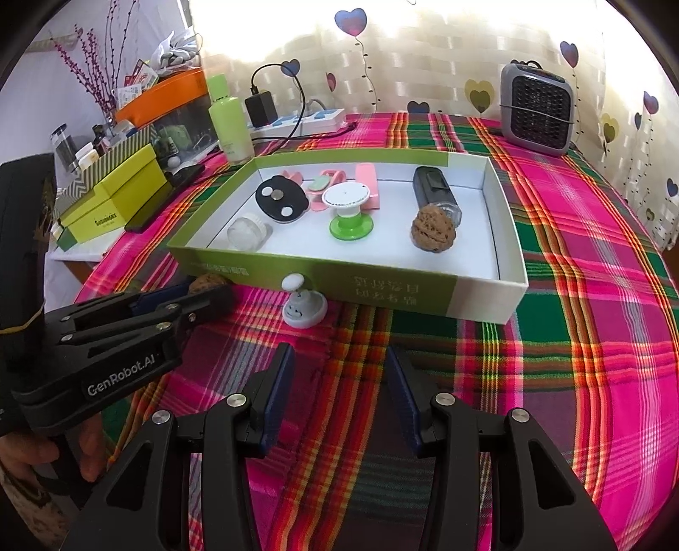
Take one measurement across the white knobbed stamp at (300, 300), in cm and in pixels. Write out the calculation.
True span ≈ 2.3 cm
Edges: (285, 301), (326, 300)
Span in the image = √((326 - 285)² + (301 - 300)²) = 41 px
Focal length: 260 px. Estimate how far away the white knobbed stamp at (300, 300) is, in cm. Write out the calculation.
Distance = focal length · true span / span in the image = 260 · 2.3 / 41 = 14.6 cm
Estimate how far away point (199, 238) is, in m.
0.20
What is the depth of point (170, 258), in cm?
22.7
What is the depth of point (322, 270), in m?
0.14
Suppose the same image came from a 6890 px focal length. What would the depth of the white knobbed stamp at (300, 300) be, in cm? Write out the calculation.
Distance = focal length · true span / span in the image = 6890 · 2.3 / 41 = 386.5 cm
